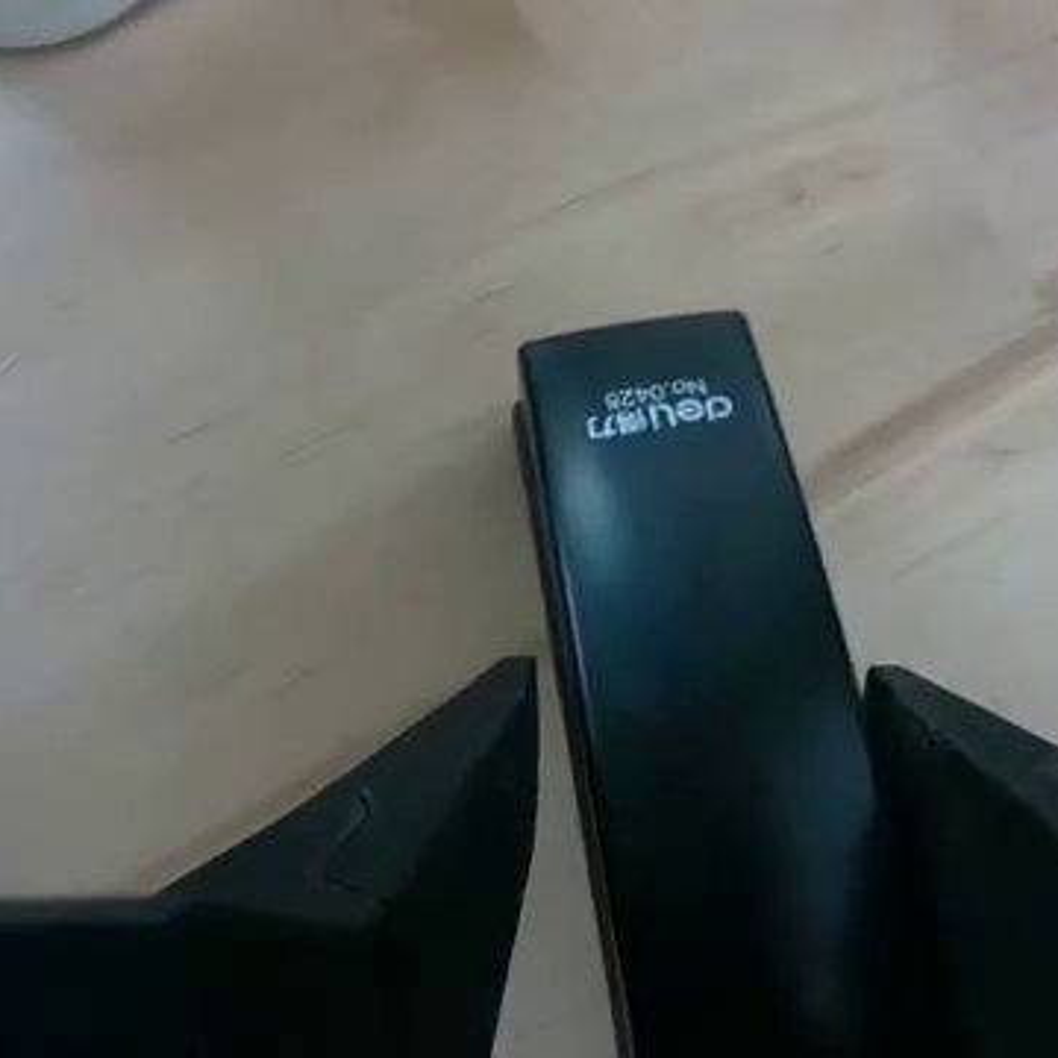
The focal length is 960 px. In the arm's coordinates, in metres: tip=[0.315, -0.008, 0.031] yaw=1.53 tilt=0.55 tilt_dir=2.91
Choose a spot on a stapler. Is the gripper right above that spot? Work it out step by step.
Stapler: pixel (680, 589)
Spot straight below the gripper: (704, 704)
Error right in the image ≈ -0.004 m
Error up in the image ≈ 0.012 m
Image right, in the arm's axes = (cos(yaw), sin(yaw)) = (cos(1.53), sin(1.53)) = (0.041, 0.999)
Image up, in the arm's axes = (-sin(yaw), cos(yaw)) = (-0.999, 0.041)
Move = error right * image right + error up * image up = -0.004 * (0.041, 0.999) + 0.012 * (-0.999, 0.041) = (-0.012, -0.004) m
Target = tip + move = (0.315, -0.008) + (-0.012, -0.004) = (0.303, -0.012) m
Distance to move = sqrt((-0.012)^2 + (-0.004)^2) = 0.013 m
Lined up (within 0.02 m)? 0.013 < 0.02, so yes
